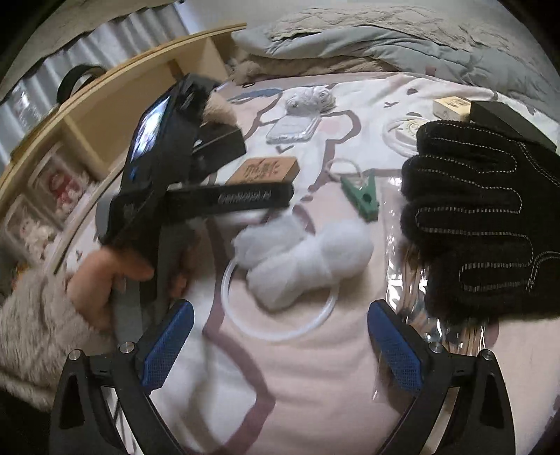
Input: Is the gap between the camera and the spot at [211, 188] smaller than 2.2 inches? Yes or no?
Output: no
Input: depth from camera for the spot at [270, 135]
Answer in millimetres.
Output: Approximately 291 millimetres.
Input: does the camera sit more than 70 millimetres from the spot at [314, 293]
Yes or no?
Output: yes
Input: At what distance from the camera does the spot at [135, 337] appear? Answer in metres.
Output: 0.126 metres or so.
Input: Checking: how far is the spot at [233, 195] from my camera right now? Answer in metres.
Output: Approximately 0.130 metres.
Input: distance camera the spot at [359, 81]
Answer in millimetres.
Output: That's 284 millimetres.
